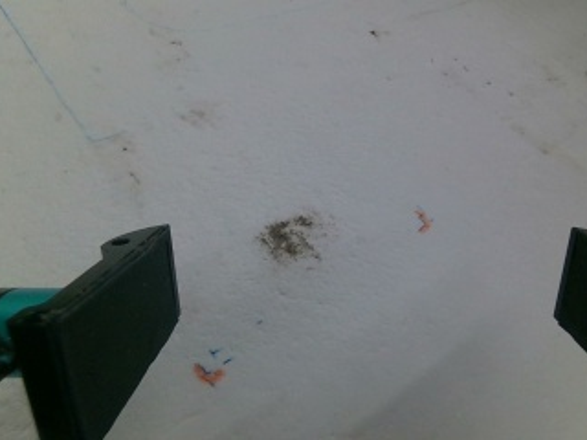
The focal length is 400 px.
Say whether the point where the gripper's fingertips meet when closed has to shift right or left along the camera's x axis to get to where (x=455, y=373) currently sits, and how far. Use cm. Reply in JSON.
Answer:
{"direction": "right", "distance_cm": 3.5}

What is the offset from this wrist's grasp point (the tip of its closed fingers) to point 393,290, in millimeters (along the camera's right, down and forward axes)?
(18, 18, 31)

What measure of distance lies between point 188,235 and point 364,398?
0.082 m

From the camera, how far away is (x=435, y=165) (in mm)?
180

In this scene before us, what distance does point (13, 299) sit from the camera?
0.074 meters

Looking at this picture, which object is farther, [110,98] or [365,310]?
[110,98]

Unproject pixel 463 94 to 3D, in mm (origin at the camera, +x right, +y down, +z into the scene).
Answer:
(95, -70, 215)

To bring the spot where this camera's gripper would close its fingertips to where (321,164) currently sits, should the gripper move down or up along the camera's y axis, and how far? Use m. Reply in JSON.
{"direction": "up", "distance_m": 0.032}

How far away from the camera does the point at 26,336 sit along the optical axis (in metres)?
0.057

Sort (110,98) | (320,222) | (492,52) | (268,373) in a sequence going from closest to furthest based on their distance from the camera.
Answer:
1. (268,373)
2. (320,222)
3. (110,98)
4. (492,52)

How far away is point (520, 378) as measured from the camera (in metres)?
0.130

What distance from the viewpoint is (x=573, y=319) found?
86 mm

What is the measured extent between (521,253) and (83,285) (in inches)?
6.21

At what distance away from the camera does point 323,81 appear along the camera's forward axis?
206 mm

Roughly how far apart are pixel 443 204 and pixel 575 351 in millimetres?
74

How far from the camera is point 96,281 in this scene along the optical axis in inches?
2.70

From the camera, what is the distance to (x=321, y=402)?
12.0 cm

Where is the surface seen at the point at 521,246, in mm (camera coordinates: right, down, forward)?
(97, 11, 160)

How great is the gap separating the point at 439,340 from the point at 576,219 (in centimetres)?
9.8

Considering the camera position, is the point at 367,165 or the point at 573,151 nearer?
the point at 367,165

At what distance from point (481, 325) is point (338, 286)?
0.178 feet

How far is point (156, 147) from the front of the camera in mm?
168

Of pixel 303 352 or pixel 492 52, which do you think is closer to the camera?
pixel 303 352

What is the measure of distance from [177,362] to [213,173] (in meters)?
0.074

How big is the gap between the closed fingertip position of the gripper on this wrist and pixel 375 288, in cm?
3.7

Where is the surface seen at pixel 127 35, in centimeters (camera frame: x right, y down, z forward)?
(-8.3, -9.3, 20.8)

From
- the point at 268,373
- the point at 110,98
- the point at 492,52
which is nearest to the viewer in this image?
the point at 268,373
